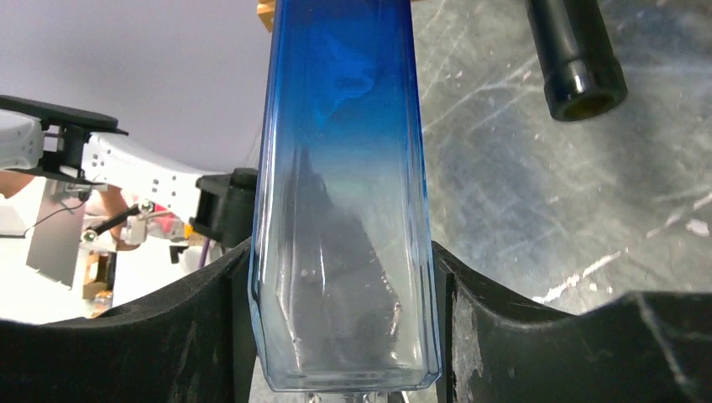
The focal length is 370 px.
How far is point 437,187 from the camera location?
13.00 inches

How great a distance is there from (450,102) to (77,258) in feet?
3.01

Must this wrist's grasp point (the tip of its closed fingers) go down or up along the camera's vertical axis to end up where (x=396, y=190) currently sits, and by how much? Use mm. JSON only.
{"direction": "up", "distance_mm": 22}

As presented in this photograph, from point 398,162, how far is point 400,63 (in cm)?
4.5

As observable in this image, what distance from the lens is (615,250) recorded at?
0.21 m

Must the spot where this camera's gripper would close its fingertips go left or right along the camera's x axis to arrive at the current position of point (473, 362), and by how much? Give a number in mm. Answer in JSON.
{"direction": "right", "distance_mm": 31}

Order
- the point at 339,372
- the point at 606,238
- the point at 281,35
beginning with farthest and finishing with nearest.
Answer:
the point at 606,238 > the point at 281,35 > the point at 339,372

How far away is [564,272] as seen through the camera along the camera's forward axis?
23.1 centimetres

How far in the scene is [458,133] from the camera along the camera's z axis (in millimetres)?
316

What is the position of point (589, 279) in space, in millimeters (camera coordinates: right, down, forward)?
(137, 48, 218)

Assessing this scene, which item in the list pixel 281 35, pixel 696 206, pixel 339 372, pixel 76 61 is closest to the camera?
pixel 339 372

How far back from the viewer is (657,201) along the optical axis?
0.20m

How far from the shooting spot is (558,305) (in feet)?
0.76

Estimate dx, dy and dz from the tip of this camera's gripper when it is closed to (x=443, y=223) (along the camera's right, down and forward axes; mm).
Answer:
(77, 2, 169)

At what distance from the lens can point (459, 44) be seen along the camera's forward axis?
0.33 m

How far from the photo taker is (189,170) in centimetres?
43.3

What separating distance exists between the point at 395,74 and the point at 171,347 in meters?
0.12

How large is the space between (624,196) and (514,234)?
0.07m

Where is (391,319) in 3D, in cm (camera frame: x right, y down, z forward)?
(0.9, 3.6, 10.9)

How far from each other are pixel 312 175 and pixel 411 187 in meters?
0.03

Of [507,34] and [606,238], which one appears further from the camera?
[507,34]

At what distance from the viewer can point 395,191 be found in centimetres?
12.4

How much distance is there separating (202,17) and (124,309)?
57.6 cm

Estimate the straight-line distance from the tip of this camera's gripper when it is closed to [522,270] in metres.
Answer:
0.16

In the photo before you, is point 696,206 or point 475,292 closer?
point 475,292

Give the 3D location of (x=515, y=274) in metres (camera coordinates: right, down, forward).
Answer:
(0.108, 0.053, 0.258)

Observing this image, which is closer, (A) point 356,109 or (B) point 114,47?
(A) point 356,109
